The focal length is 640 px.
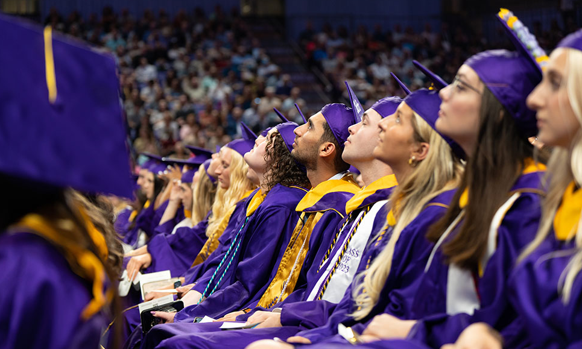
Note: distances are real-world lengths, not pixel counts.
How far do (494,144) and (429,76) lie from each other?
2.27ft

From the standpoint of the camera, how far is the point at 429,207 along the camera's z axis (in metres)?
2.37

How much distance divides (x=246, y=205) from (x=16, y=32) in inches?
137

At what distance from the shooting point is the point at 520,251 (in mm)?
1925

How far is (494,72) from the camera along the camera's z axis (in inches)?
83.7

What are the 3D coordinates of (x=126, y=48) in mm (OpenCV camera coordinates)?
(-4447, -3404, 17415)

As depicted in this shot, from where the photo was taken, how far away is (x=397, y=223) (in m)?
2.42

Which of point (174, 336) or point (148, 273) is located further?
point (148, 273)

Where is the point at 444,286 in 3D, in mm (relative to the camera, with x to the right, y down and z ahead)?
(501, 363, 2099)

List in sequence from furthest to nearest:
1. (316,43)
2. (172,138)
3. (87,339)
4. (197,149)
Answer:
(316,43) → (172,138) → (197,149) → (87,339)

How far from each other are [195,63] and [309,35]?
12.6 feet

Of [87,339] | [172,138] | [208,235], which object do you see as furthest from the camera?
[172,138]

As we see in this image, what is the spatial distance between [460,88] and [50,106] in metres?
1.35

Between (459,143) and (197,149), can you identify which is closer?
(459,143)

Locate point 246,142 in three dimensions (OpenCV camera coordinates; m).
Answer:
(-0.38, -0.27, 5.54)

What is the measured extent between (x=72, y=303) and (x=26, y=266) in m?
0.12

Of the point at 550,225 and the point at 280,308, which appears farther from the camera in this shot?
the point at 280,308

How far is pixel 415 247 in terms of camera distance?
2310 mm

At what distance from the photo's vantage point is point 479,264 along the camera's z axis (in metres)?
2.01

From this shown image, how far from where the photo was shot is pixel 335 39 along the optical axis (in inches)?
760

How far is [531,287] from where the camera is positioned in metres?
1.77

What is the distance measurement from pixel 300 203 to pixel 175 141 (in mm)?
10534

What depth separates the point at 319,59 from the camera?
18.2m
